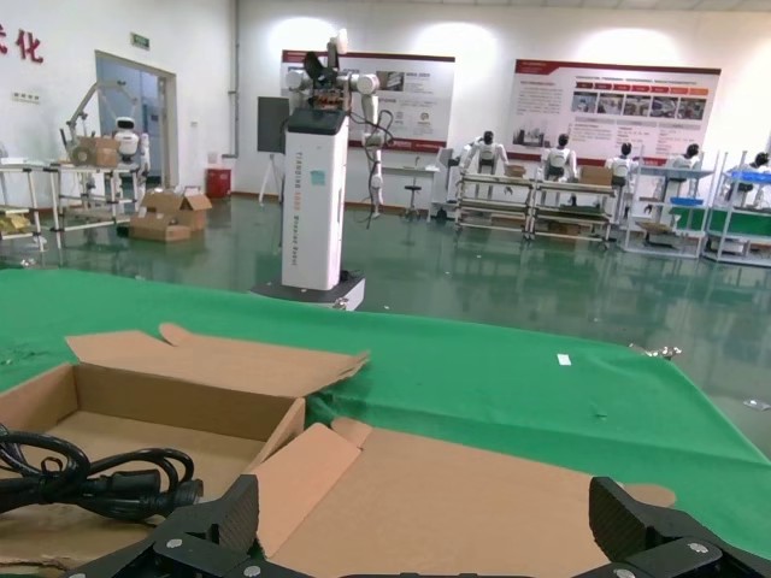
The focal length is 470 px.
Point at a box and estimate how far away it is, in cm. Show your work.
Location: (593, 175)
Edge pixels: (581, 174), (611, 177)
Apparent size = √((611 − 581)² + (177 − 174)²) = 30 px
Real size ≈ 38.7 cm
Depth = focal length × real size ÷ apparent size = 470 × 38.7 ÷ 30 = 606.3 cm
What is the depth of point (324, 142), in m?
2.45
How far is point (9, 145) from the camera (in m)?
4.56
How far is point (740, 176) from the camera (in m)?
5.21
